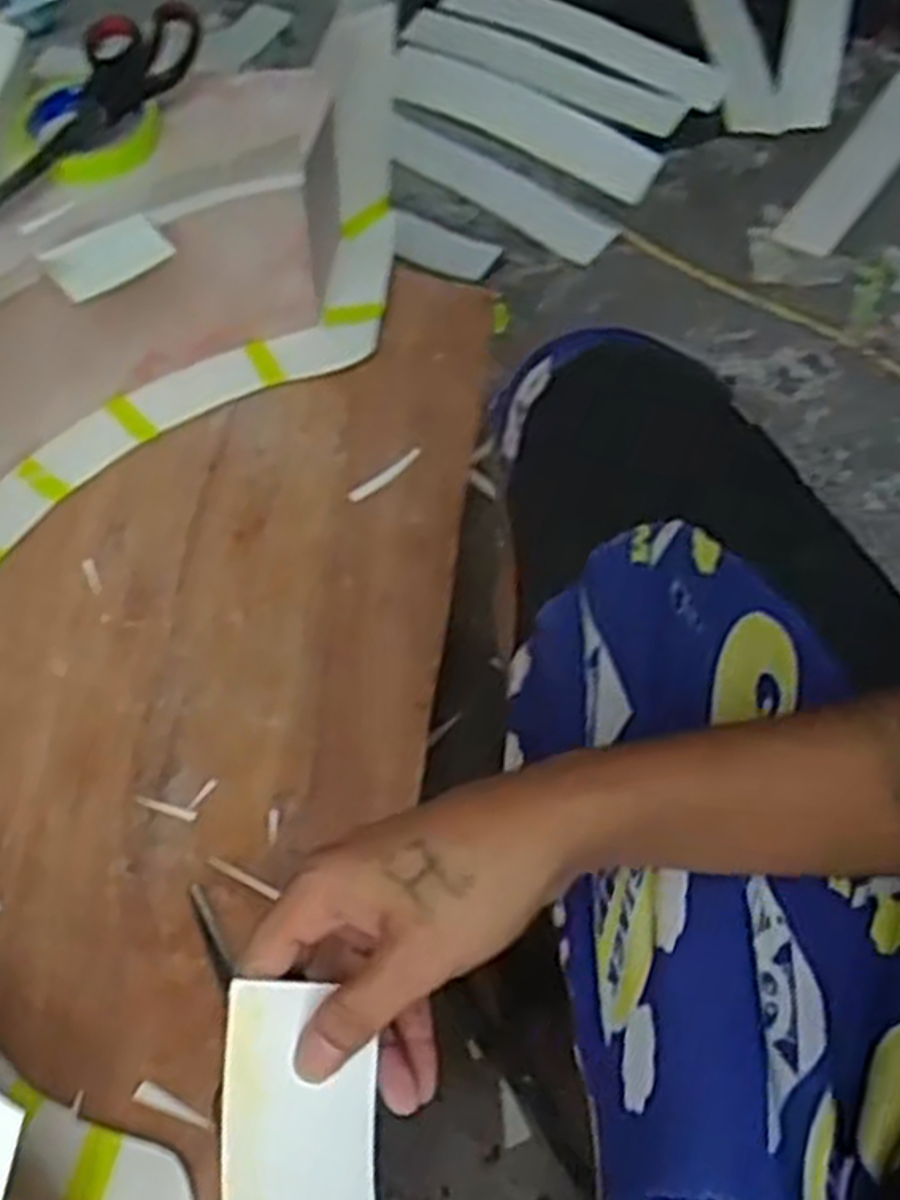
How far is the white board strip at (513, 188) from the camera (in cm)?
126.0
